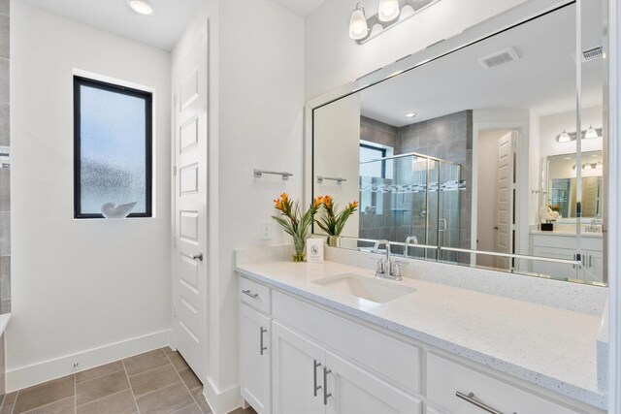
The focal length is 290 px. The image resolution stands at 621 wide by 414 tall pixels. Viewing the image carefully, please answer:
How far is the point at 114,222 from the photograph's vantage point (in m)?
2.34

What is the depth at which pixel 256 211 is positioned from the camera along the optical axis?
1.92m

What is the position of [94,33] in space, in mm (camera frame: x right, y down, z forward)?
(-1635, -1315, 2232)

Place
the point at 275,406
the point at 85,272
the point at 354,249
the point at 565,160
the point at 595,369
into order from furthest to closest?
1. the point at 85,272
2. the point at 354,249
3. the point at 275,406
4. the point at 565,160
5. the point at 595,369

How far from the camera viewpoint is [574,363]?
2.29 ft

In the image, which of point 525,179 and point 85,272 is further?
point 85,272

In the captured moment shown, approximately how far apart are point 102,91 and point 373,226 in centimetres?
237

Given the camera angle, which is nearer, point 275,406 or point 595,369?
point 595,369

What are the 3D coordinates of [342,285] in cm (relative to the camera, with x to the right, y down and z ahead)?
(17, 43, 162)

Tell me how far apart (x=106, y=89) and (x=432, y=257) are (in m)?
2.72

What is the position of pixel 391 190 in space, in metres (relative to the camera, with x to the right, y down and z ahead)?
(0.47, -0.10, 1.70)

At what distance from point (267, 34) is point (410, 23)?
3.13 ft

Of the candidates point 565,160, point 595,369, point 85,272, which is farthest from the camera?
point 85,272

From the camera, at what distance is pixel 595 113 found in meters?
1.01

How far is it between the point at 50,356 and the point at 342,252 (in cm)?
219

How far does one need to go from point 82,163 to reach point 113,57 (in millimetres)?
862

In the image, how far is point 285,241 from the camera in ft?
6.77

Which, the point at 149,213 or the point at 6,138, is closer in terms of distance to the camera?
the point at 6,138

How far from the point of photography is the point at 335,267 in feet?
5.97

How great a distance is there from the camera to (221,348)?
177 centimetres

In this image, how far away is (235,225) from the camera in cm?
182

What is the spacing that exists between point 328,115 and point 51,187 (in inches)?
79.1

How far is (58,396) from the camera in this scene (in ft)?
6.24
